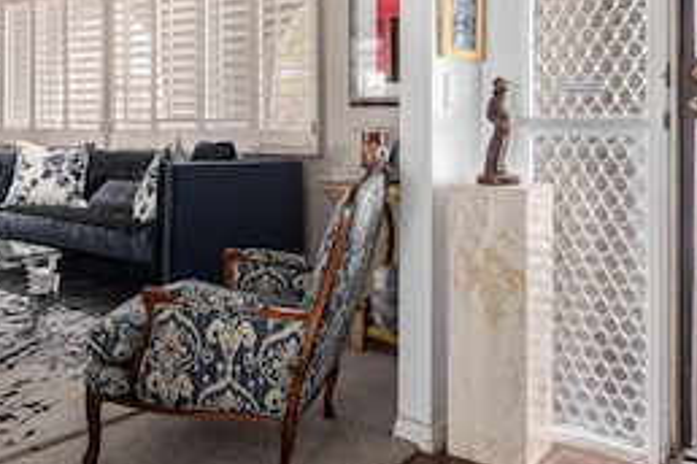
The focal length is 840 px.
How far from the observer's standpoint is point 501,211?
2689 millimetres

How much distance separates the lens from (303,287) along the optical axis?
314 cm

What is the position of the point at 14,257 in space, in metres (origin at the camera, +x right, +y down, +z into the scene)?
(-1.53, 0.11, 3.78)

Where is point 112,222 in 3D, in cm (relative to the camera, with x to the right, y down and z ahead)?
(-135, -6, 469)

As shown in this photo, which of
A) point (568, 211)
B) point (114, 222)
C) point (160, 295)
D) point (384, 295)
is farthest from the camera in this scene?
point (114, 222)

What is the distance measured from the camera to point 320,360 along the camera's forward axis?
2600mm

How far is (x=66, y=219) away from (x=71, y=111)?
1.78m

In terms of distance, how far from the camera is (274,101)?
202 inches

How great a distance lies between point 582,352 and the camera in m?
3.01

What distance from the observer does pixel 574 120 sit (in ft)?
9.50

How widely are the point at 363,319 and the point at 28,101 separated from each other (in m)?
4.07

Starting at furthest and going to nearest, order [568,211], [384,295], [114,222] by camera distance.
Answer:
[114,222] > [384,295] > [568,211]

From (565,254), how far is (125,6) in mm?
4158

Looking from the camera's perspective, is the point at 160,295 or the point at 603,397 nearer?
the point at 160,295

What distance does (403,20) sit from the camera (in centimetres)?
283

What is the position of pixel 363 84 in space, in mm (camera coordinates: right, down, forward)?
(77, -846, 4732)

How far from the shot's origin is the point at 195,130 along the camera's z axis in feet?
18.3

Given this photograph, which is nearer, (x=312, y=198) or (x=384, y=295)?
(x=384, y=295)

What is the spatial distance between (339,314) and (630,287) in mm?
985

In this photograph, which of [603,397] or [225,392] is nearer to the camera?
[225,392]

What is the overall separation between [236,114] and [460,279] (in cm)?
290

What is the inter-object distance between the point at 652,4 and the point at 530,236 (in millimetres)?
839

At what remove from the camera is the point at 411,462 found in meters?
2.85
